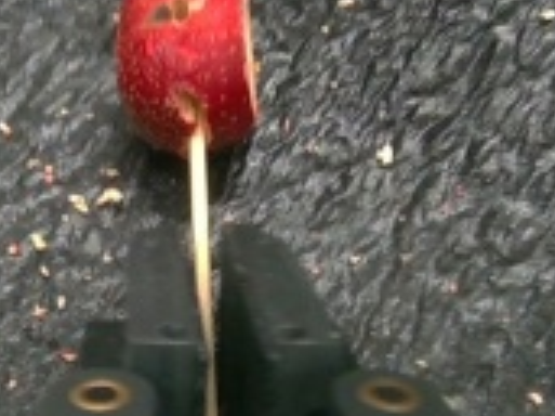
> Estimate the distance from the camera to the point at (400, 362). Roughly is fine. Write numbers in words.
One hundred nineteen millimetres.
> Work out whether the point at (37, 352) or the point at (40, 40) is the more distant one.
The point at (40, 40).
> What distance is the point at (66, 173) from the camera at? Roughly is fine. Write numbers in words.
One hundred twenty-two millimetres.
